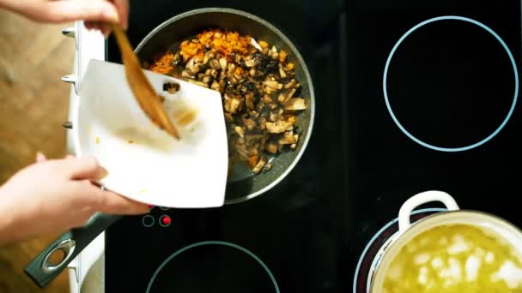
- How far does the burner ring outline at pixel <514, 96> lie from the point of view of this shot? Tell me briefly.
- The distance between the lens and the burner ring outline at pixel <514, 96> is 0.984 m.
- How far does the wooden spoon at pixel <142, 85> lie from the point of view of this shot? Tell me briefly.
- The distance between the lens and the wooden spoon at pixel <142, 85> is 0.880 m.
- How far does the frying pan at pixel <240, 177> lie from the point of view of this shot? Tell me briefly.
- The distance between the lens and the frying pan at pixel <240, 177> is 0.979 m.
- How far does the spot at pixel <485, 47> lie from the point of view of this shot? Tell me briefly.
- The distance between the lens and the spot at pixel <485, 47> is 0.985 m.
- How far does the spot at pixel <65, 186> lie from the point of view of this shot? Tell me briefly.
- The distance between the lens and the spot at pixel <65, 186> is 0.830 m.
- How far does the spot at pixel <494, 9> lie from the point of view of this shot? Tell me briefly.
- The distance between the lens and the spot at pixel <494, 9> is 0.989 m.
